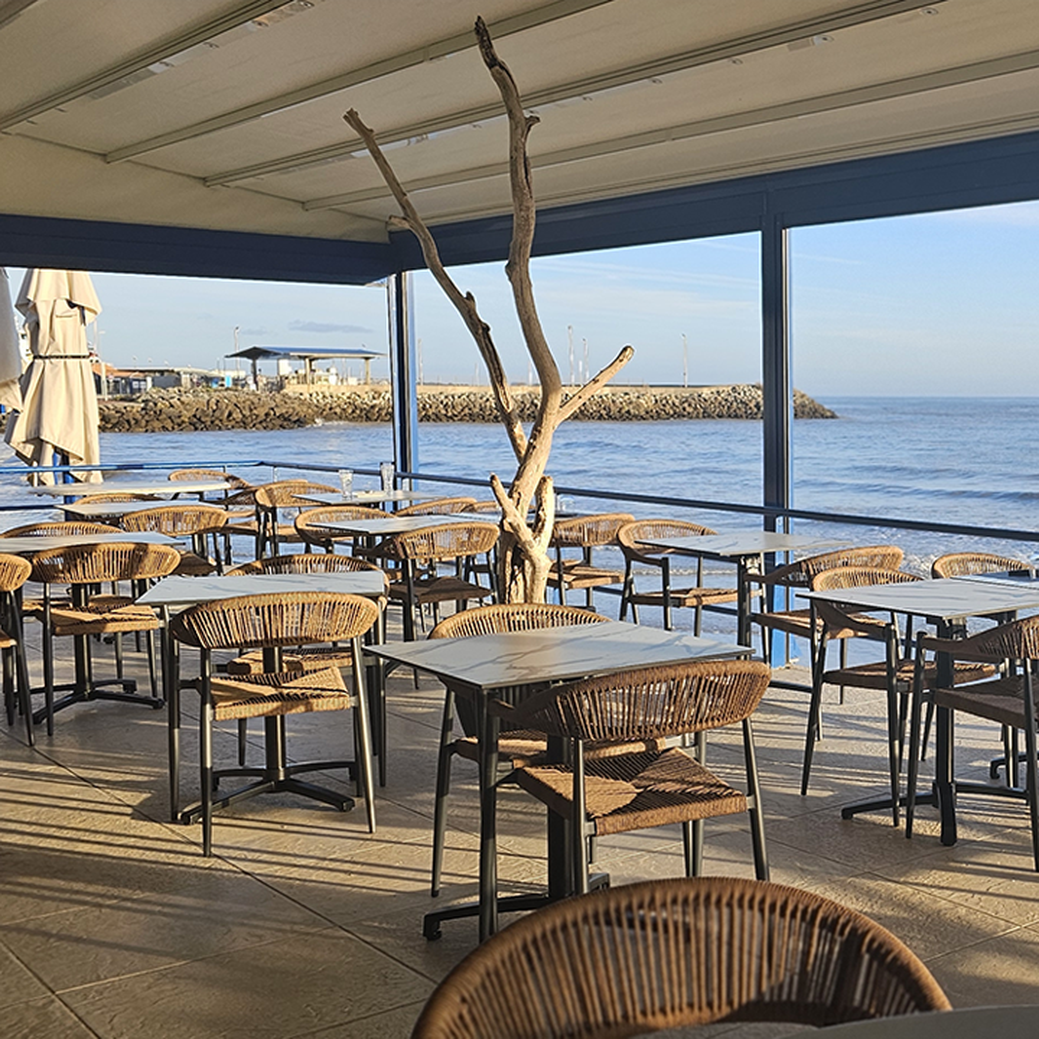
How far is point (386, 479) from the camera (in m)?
8.227
